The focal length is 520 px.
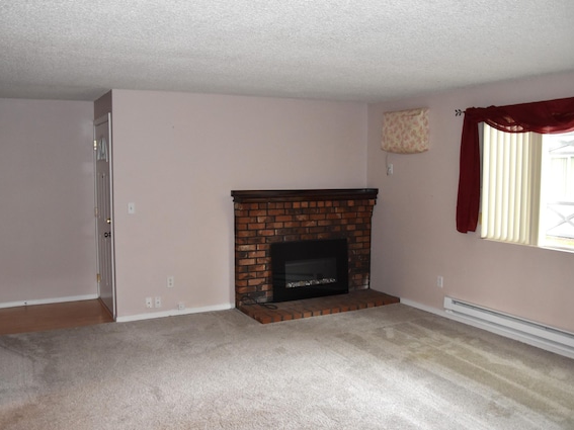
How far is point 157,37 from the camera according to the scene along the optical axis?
2.92m

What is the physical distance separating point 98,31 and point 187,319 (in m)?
3.12

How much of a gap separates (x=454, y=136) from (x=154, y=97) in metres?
2.95

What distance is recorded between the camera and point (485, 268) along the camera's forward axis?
188 inches

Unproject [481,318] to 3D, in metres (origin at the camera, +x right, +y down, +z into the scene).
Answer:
(1.79, 0.95, 4.77)

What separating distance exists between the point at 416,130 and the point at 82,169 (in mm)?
3718

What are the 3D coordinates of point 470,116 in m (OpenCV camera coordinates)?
(1.68, -0.90, 4.74)

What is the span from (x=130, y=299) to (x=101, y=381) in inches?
60.5

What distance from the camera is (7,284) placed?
559 cm

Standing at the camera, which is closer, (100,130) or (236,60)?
(236,60)

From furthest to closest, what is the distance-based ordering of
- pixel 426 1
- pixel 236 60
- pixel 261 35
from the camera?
pixel 236 60
pixel 261 35
pixel 426 1

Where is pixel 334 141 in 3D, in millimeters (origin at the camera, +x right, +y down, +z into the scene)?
(554, -860, 6015)

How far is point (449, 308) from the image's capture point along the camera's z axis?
511 cm

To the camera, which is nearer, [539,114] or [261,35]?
[261,35]

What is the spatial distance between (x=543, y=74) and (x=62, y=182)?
16.1 ft

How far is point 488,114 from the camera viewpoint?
4537mm

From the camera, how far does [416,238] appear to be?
18.2ft

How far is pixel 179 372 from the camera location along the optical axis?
12.5 feet

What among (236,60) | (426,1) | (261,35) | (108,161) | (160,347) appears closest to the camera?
(426,1)

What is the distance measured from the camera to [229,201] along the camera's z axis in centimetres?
550

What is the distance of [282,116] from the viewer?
5.69 metres

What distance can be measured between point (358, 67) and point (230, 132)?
1.99 meters

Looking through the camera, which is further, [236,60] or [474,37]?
[236,60]
